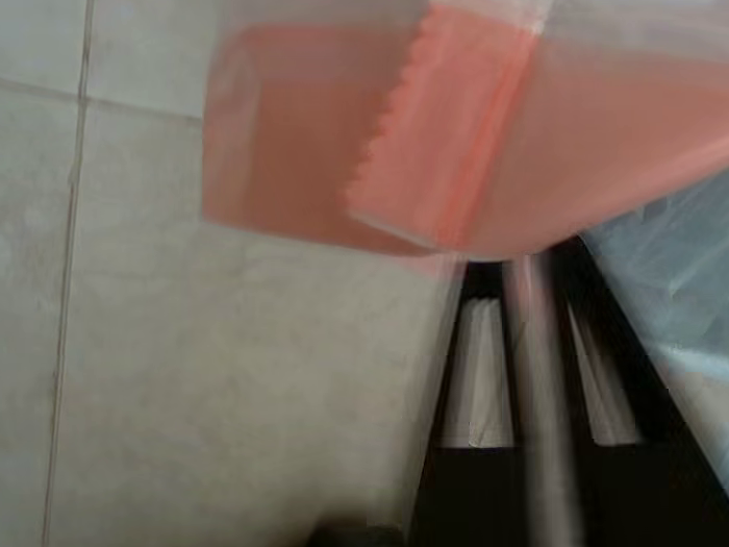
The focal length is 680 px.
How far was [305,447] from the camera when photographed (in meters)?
0.51

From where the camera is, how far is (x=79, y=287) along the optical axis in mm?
418

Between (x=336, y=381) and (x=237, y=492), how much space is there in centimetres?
11.1

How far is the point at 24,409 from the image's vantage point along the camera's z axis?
1.452 feet

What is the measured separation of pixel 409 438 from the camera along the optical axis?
53.0 centimetres

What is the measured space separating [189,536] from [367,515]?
0.14 meters

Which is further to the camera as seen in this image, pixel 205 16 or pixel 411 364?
pixel 411 364

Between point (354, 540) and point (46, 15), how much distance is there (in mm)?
393

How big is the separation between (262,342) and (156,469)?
117mm

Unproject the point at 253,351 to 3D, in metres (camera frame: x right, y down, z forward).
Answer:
(-0.071, 0.051, 0.462)

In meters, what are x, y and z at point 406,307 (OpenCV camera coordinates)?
(0.030, 0.024, 0.474)

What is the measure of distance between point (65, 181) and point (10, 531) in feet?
0.80

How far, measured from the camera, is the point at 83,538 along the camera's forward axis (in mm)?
495

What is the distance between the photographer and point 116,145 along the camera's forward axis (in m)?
0.39

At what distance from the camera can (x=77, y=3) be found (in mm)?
357

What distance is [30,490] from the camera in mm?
468

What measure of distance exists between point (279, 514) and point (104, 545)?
0.12 metres

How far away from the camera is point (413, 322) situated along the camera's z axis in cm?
48.1

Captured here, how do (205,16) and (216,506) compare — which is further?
(216,506)

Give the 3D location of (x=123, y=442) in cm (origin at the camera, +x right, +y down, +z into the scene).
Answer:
(-15.5, 11.0, 46.9)
